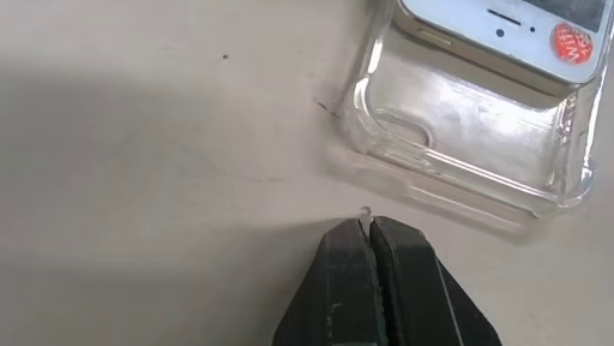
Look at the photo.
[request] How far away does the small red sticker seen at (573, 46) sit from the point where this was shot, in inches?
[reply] Depth: 4.5 inches.
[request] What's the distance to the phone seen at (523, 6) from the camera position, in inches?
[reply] Depth: 4.5 inches.
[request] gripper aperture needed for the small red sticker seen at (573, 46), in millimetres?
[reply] 11 millimetres
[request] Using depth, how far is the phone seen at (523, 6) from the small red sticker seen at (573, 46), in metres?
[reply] Just about 0.016 metres.
